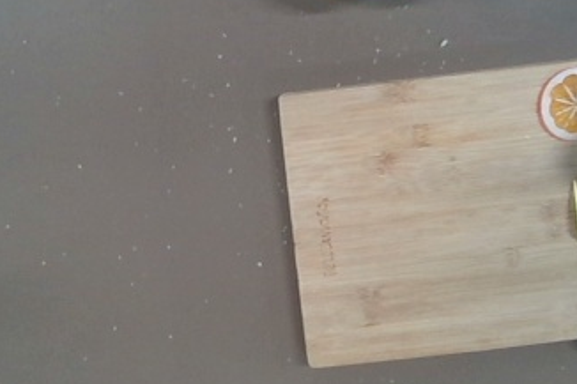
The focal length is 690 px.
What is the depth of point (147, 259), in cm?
58.8
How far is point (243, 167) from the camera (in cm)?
57.0
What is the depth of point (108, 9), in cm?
54.7
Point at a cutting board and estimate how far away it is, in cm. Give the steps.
Position in the image: (439, 246)
Endpoints: (484, 71), (515, 345)
Size in pixels = sqrt((515 - 484)^2 + (345 - 71)^2) = 276 px
Actual size ≈ 23.7 cm
Depth = focal length * actual size / size in pixels = 690 * 23.7 / 276 = 59.2 cm
